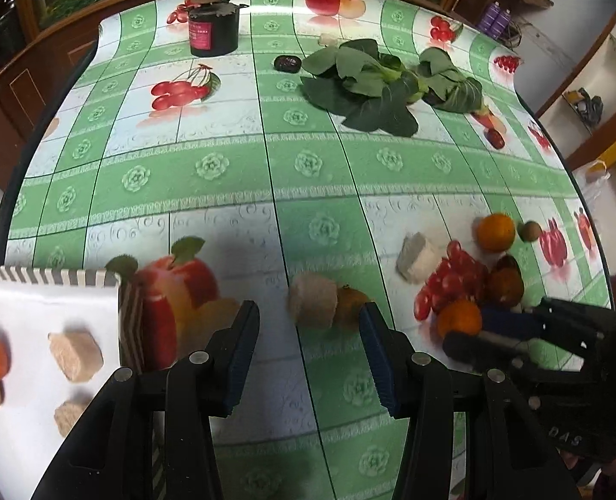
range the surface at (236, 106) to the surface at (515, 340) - 26.5cm
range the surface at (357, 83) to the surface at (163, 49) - 25.0cm
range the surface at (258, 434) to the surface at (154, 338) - 7.7cm
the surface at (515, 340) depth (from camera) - 11.1cm
